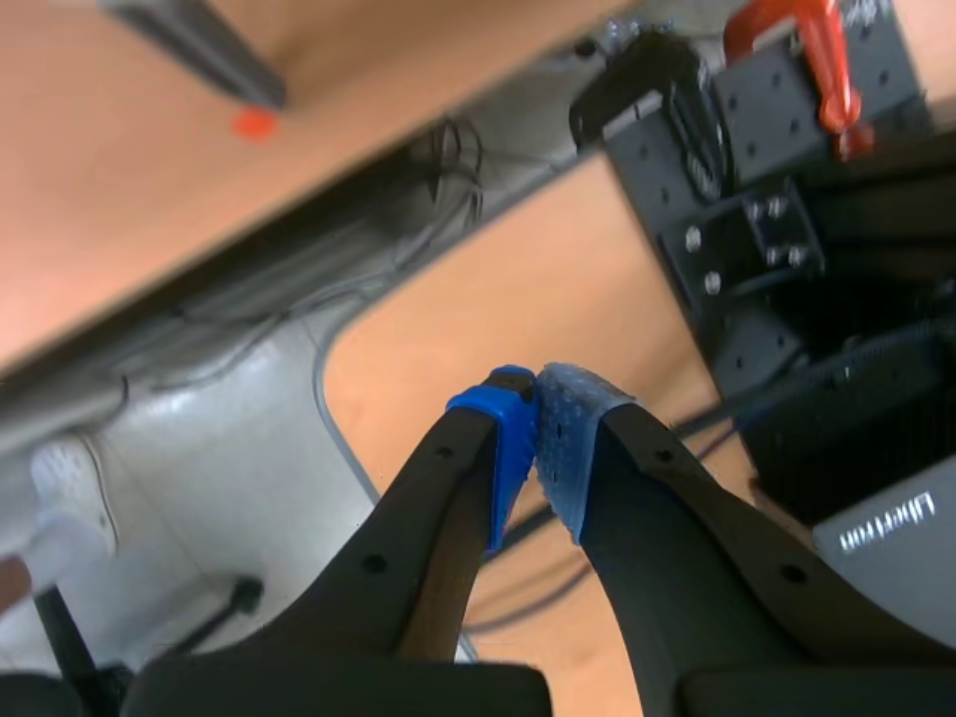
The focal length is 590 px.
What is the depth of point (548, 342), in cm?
39.6
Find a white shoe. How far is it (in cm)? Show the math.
Location: (64, 463)
Endpoints: (41, 507), (103, 491)
Size in the image = sqrt((103 - 41)**2 + (507 - 491)**2) = 64 px
Real size ~ 12.4 cm
Depth = focal length * real size / size in the image = 590 * 12.4 / 64 = 114.3 cm
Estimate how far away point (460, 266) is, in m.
0.387
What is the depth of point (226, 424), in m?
1.184
